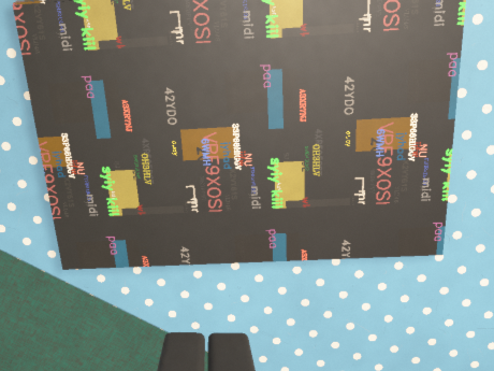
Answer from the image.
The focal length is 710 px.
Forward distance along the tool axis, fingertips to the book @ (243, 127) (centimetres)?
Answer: The book @ (243, 127): 29.0 cm.
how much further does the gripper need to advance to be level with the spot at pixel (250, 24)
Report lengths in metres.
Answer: Estimated 0.291 m.
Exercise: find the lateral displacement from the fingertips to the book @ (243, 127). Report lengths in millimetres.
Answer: 21 mm to the right to line up with the book @ (243, 127).
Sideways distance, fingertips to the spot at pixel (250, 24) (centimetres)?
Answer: About 2.3 cm to the right, I think.
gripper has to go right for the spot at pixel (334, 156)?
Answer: Yes
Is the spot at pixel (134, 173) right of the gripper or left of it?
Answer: The spot at pixel (134, 173)? left.
